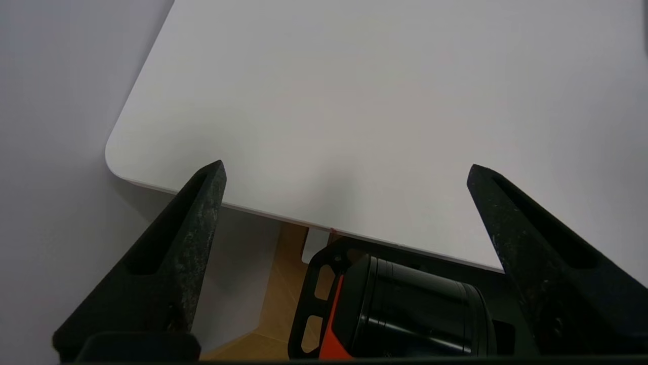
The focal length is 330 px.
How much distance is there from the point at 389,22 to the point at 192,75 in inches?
7.00

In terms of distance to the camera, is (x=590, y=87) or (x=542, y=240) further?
(x=590, y=87)

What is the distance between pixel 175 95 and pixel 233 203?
0.367 ft

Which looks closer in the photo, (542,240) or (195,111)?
(542,240)

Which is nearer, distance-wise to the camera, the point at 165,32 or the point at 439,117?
the point at 439,117

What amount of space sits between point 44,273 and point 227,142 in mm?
165

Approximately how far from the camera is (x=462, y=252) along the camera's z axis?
22.3 centimetres

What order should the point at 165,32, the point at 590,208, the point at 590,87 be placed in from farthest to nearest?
the point at 165,32, the point at 590,87, the point at 590,208

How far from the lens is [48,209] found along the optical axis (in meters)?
0.234

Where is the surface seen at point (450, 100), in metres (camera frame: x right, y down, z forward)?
(0.101, -0.067, 0.258)

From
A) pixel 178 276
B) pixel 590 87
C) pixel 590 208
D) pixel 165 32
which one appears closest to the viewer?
pixel 178 276

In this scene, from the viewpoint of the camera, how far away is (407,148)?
0.814ft

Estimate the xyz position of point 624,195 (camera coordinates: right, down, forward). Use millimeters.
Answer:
(212, 8, 227)

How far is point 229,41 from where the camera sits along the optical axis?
29.1cm

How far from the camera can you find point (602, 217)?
0.224m

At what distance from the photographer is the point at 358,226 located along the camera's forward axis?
0.232 m

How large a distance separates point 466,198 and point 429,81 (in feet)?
0.328

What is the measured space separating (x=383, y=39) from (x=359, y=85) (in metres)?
0.050

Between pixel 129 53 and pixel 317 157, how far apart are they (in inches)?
7.40

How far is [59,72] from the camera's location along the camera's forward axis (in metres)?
0.225

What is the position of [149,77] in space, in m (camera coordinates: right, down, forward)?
(-0.152, -0.093, 0.284)

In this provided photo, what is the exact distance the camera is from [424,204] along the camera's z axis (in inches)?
9.24

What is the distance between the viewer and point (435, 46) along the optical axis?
27.5 centimetres
